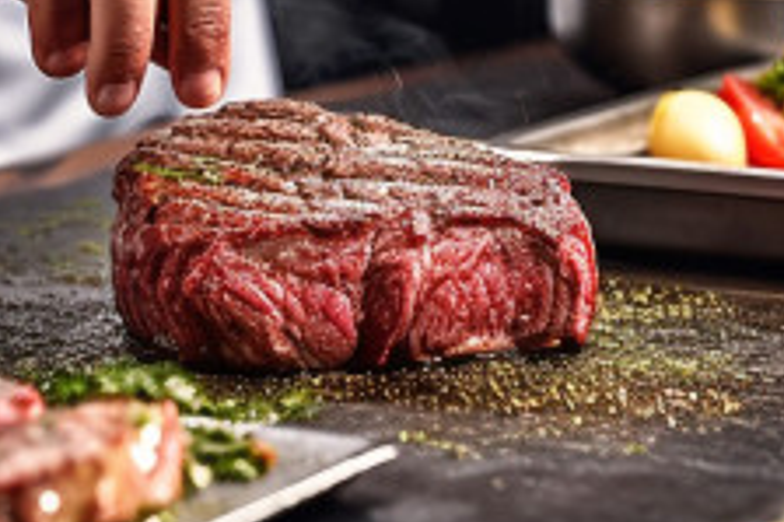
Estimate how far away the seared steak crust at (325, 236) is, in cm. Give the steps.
Edges: (111, 239), (594, 239)
True size ≈ 33.3 cm
Size in the image = 594 - 111 = 483 px
Focal length ≈ 2480 px
Distance = focal length × true size / size in the image = 2480 × 33.3 / 483 = 171.0 cm
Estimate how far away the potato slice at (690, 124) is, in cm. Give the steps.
Edges: (646, 136), (745, 136)
True size ≈ 8.4 cm
Size in the image = 745 - 646 = 99 px
Distance = focal length × true size / size in the image = 2480 × 8.4 / 99 = 210.4 cm
